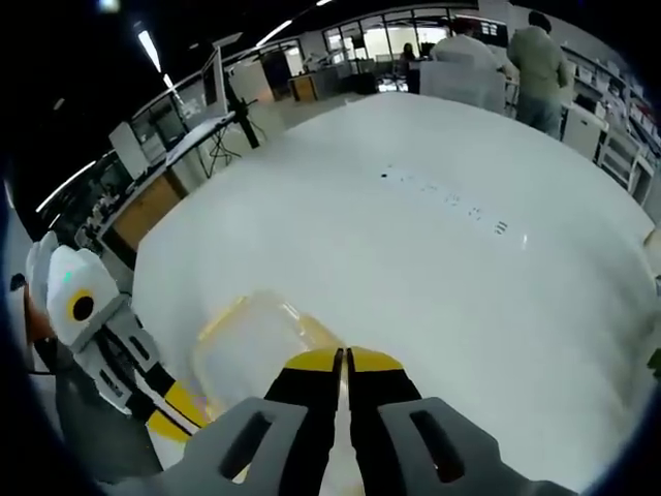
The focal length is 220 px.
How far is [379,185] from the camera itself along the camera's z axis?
0.346m

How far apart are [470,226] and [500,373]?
18.8 centimetres

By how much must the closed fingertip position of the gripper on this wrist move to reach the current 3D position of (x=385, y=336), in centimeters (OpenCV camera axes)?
(3.4, 2.7, 7.2)

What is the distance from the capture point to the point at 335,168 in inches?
16.22

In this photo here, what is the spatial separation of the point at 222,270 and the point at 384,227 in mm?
253

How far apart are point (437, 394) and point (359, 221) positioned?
23.5 cm

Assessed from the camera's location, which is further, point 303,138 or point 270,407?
point 303,138

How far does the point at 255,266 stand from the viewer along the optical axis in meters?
0.298

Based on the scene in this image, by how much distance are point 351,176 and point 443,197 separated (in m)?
0.168

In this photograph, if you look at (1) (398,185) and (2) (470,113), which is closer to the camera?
(1) (398,185)

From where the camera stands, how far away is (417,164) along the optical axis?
36.4 cm

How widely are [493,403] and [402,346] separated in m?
0.114

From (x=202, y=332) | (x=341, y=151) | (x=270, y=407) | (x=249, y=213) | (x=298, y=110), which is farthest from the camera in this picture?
(x=298, y=110)

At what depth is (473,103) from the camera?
2.474ft

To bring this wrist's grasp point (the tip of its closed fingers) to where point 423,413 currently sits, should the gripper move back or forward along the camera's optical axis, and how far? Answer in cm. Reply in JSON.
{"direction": "back", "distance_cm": 7.7}

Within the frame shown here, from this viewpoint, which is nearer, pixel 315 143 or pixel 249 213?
pixel 249 213

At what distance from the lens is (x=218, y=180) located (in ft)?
1.829

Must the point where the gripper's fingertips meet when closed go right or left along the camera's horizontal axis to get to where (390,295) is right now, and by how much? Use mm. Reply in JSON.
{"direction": "right", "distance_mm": 44}

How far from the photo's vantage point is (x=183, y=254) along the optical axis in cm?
36.9

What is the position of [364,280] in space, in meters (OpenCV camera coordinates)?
(0.028, 0.032, 0.245)

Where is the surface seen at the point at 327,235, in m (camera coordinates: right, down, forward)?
(-0.015, -0.023, 0.302)

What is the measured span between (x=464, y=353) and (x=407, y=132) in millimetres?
492

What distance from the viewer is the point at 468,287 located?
0.677ft

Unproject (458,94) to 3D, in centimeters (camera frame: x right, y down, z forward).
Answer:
(60.7, -80.5, 77.9)

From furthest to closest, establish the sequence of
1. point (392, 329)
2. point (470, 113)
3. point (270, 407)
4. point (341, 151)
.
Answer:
point (470, 113), point (341, 151), point (392, 329), point (270, 407)

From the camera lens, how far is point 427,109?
1.903ft

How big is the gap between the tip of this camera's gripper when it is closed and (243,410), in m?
0.088
